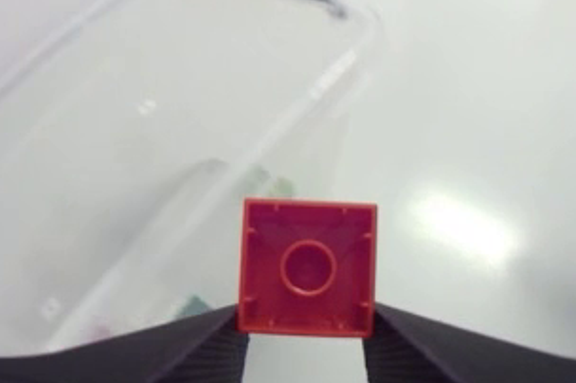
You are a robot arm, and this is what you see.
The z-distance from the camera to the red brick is ten centimetres.
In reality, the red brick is three centimetres wide.
